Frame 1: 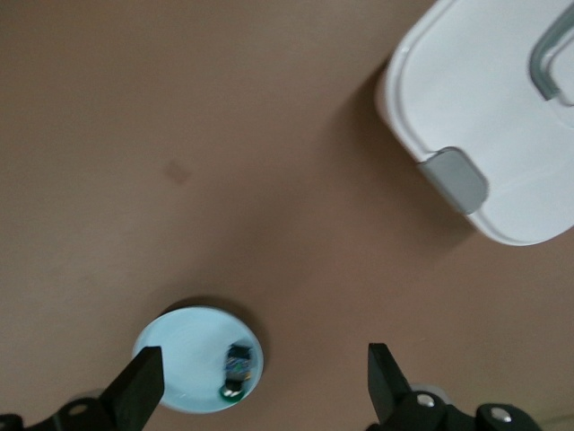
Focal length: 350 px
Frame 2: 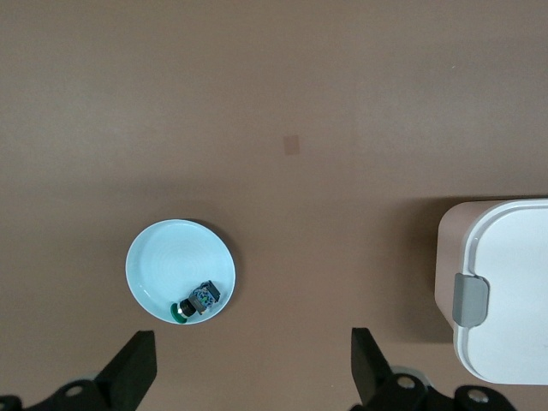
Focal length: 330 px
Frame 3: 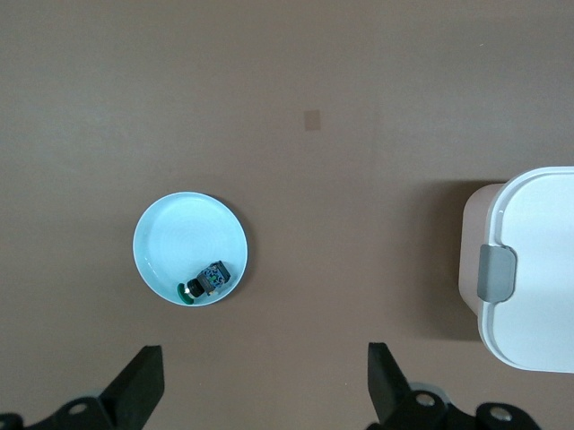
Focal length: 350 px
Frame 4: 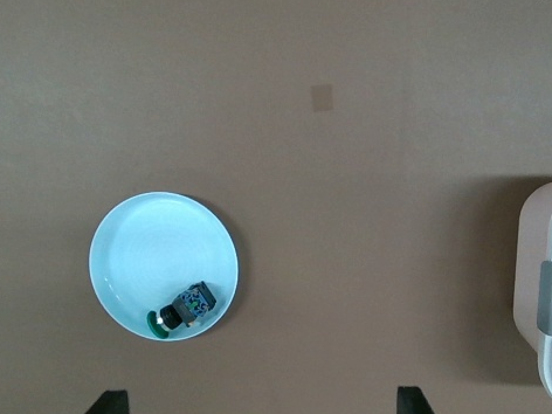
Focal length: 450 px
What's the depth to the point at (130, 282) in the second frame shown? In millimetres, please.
561mm

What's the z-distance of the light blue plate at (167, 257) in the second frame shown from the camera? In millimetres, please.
564mm

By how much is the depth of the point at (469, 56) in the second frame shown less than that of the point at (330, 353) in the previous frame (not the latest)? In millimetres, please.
92mm

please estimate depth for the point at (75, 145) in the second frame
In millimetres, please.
538mm

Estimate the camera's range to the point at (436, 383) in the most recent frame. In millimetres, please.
547mm

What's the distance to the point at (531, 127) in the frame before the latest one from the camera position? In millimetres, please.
506mm

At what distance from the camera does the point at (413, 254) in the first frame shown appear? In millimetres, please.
492mm

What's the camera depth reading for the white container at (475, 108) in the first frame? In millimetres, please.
285mm

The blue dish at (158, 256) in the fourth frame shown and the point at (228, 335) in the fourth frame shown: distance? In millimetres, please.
132mm

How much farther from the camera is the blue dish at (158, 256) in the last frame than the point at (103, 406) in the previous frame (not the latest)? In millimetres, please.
462mm

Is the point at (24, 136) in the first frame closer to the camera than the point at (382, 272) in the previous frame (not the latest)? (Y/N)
Y

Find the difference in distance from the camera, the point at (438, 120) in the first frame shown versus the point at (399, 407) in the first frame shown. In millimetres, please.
186mm

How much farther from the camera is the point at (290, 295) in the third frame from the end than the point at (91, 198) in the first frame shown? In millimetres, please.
116mm

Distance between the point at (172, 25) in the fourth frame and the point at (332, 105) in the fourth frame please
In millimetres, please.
211mm

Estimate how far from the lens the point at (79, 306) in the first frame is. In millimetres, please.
498mm

